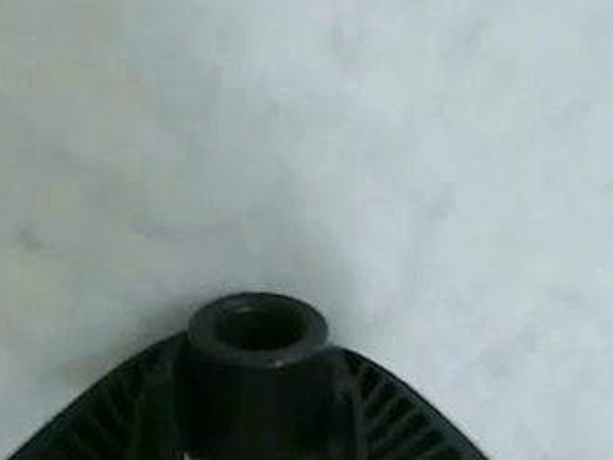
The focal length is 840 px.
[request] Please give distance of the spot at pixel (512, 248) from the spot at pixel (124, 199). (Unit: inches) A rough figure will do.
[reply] around 2 in
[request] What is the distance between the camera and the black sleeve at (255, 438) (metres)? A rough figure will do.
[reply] around 0.12 m
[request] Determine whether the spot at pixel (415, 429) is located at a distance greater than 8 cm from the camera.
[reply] yes
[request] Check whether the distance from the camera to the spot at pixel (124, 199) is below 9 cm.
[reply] no
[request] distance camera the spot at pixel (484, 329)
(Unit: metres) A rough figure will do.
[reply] around 0.13 m
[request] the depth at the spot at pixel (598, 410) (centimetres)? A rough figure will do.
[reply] around 14 cm
